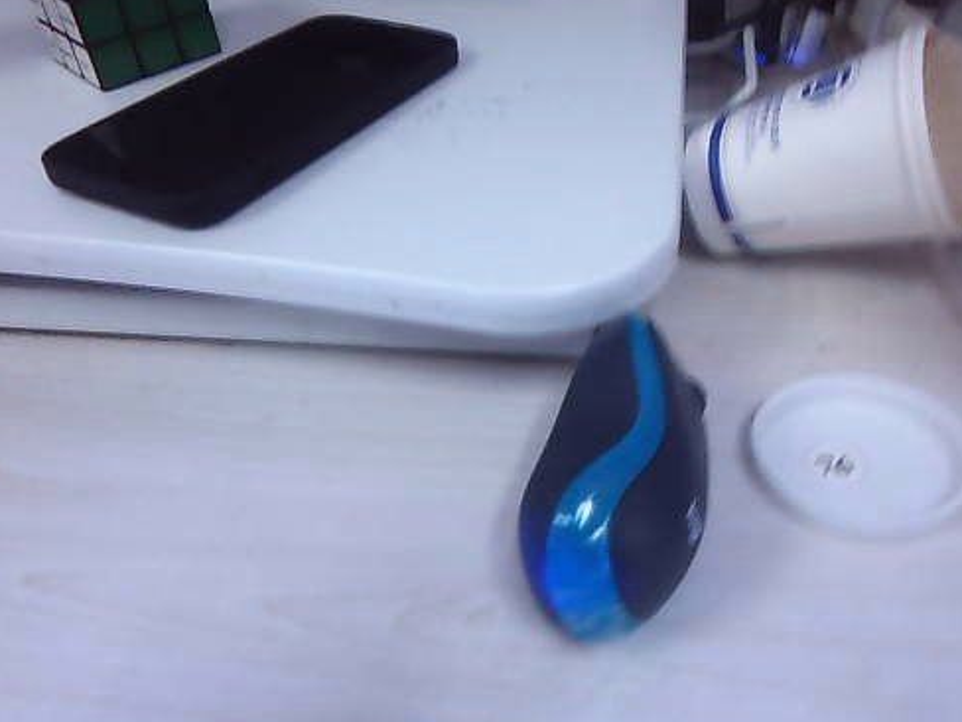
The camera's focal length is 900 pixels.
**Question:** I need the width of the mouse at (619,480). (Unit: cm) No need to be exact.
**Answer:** The mouse at (619,480) is roughly 4 centimeters across.

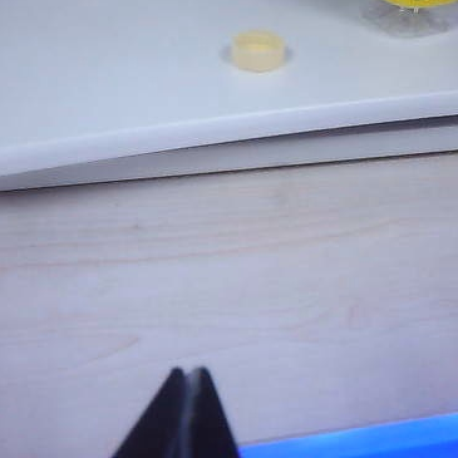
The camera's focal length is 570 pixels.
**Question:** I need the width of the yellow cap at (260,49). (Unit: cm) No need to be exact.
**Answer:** The yellow cap at (260,49) is roughly 3 centimeters across.

